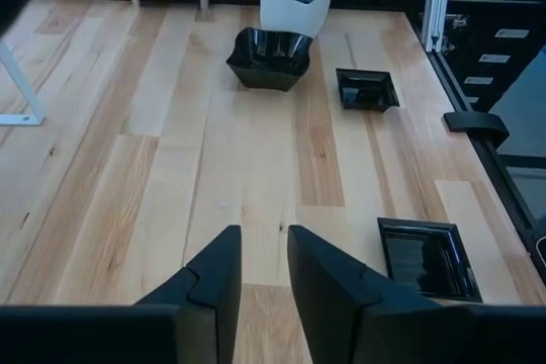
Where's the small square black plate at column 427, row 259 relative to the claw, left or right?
Right
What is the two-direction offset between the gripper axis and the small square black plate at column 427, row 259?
Right: 137mm and down: 85mm
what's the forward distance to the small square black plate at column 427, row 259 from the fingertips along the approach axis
122mm
